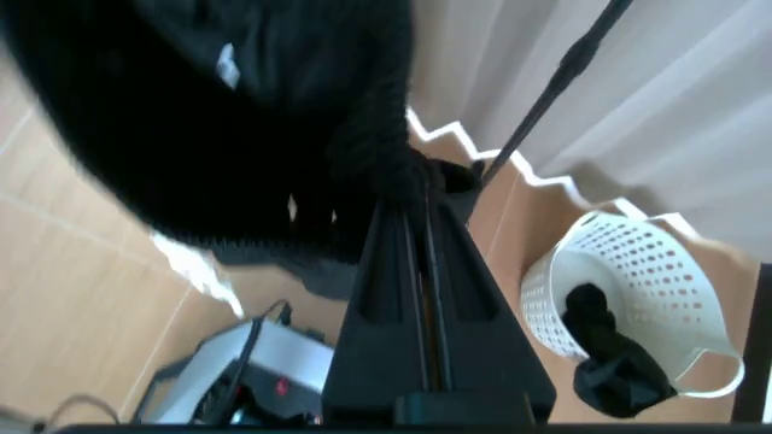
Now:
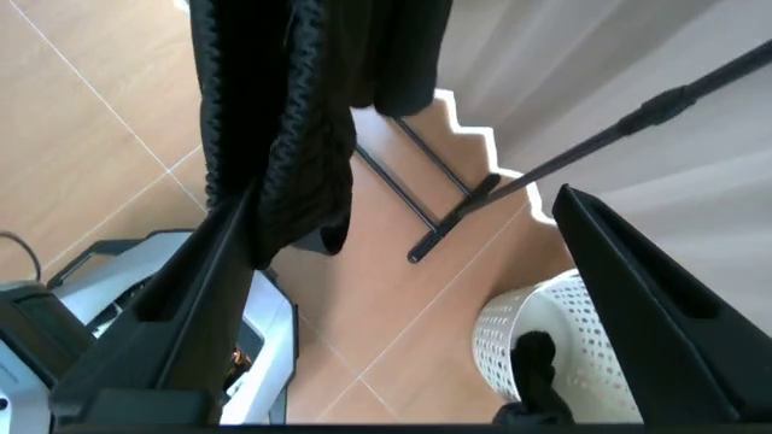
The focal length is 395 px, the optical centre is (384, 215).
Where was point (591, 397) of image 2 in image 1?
[655, 325]
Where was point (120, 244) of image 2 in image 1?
[176, 364]
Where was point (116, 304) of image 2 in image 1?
[196, 419]
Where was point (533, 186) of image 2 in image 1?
[517, 154]
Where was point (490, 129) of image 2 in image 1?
[456, 123]
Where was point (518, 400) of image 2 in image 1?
[586, 357]
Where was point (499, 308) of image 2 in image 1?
[534, 279]
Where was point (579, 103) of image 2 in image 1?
[519, 72]
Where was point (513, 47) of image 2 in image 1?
[440, 50]
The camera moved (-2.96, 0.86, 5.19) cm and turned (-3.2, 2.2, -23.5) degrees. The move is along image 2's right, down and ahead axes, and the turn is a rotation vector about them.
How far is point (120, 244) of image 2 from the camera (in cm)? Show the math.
In image 1: (176, 364)
Lens distortion: small
Without the rotation = (176, 364) rotated by (3.2, -2.2, 23.5) degrees = (121, 245)
Shift in x = 121 - 120 = 1 px, too small to triangulate
Estimated depth ~ 88.2 cm
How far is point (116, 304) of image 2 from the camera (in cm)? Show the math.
In image 1: (196, 419)
Lens distortion: small
Without the rotation = (196, 419) rotated by (3.2, -2.2, 23.5) degrees = (120, 303)
Shift in x = 120 - 116 = 4 px, too small to triangulate
Estimated depth ~ 86.6 cm
